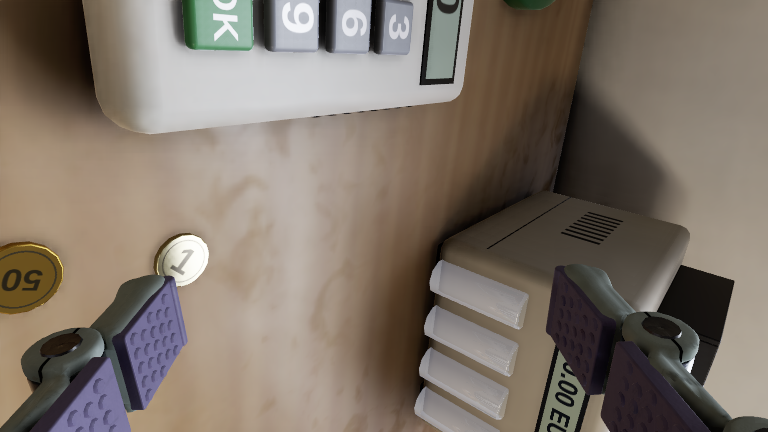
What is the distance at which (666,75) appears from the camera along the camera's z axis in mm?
466

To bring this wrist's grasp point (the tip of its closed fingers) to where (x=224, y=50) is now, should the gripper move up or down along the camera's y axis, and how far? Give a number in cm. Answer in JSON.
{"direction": "up", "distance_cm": 7.5}

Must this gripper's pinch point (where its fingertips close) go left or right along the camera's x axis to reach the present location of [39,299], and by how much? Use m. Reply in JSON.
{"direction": "left", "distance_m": 0.109}

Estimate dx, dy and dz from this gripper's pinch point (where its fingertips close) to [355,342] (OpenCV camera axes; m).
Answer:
(-0.014, 0.060, 0.180)

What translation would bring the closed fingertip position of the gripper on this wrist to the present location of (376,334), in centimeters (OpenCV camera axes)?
(-0.1, 5.9, 19.9)

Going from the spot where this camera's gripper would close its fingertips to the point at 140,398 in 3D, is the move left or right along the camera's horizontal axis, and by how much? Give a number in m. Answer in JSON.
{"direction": "left", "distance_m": 0.053}

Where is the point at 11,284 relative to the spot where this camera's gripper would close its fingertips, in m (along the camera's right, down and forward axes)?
(-0.113, -0.003, 0.011)

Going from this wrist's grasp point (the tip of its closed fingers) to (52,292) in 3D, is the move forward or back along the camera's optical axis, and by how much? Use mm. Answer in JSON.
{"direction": "forward", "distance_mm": 21}

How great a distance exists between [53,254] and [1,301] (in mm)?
19

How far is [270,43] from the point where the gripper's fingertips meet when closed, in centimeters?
8.9

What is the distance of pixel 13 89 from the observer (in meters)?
0.137

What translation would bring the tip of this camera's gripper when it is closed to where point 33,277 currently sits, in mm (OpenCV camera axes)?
(-109, -5, 15)

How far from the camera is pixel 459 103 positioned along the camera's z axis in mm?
336

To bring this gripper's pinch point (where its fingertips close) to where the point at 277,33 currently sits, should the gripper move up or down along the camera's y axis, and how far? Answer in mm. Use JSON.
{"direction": "up", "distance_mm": 85}

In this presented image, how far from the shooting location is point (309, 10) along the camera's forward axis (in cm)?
16.1

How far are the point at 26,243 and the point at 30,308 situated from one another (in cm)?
2.3

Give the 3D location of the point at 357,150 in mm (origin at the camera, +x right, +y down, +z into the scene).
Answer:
(-15, -37, 264)

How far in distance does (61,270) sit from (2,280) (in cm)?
1.6

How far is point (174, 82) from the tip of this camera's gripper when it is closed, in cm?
8.5

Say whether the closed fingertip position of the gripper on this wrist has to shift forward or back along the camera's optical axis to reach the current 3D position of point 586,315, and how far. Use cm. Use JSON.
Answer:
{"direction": "back", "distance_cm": 2.1}
